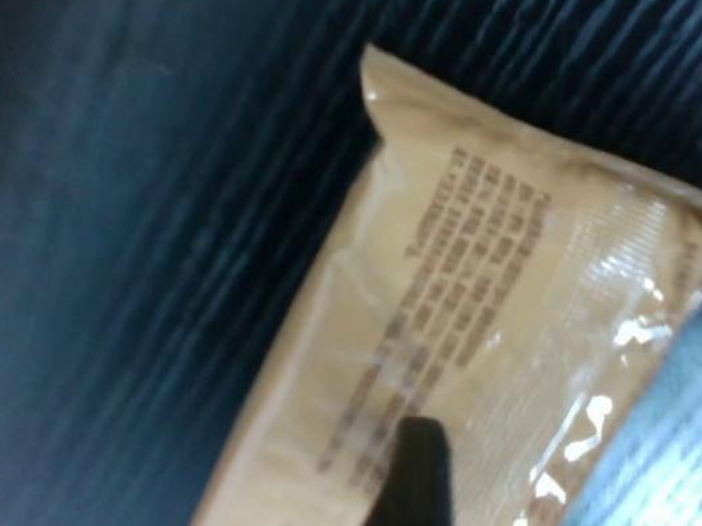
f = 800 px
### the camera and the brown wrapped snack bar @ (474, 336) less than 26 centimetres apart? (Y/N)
Y

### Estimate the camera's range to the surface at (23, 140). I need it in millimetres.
About 129 millimetres from the camera.

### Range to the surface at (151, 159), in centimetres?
12.8 centimetres, roughly.

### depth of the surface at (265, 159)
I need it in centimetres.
12.7 centimetres from the camera.

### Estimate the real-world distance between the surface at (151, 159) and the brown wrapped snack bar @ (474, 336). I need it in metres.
My estimate is 0.058 metres.

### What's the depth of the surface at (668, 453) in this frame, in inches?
I'd estimate 5.4 inches.

